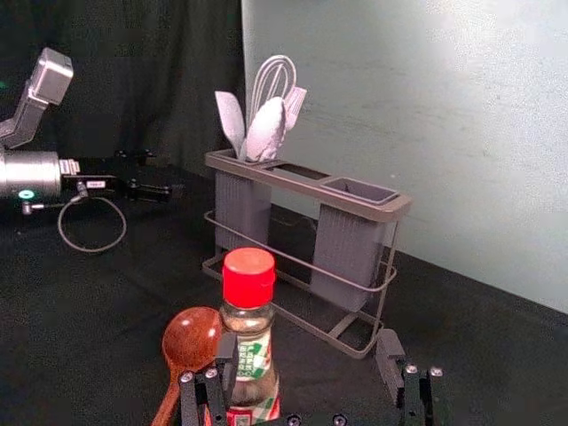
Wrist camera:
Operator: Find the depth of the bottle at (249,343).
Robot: Looks like 208 mm.
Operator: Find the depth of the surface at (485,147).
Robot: Looks like 749 mm.
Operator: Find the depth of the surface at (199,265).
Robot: Looks like 489 mm.
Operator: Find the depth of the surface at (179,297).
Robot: Looks like 421 mm.
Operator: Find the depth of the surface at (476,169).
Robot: Looks like 772 mm.
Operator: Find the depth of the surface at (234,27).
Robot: Looks like 993 mm.
